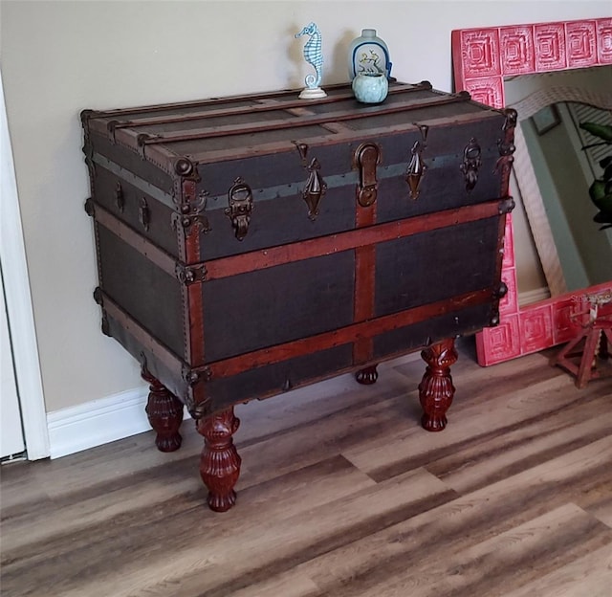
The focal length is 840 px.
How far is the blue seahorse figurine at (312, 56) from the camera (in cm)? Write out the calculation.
Opposite edges: (308, 24), (312, 99)
Physical size ≈ 20.8 cm
Size in pixels = √((312 − 308)² + (99 − 24)²) = 75 px
Depth = focal length × physical size / size in pixels = 840 × 20.8 / 75 = 233.0 cm
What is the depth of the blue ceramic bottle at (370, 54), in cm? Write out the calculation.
Opposite edges: (370, 28), (370, 72)
Physical size ≈ 12.4 cm
Size in pixels = 72 − 28 = 44 px
Depth = focal length × physical size / size in pixels = 840 × 12.4 / 44 = 236.7 cm
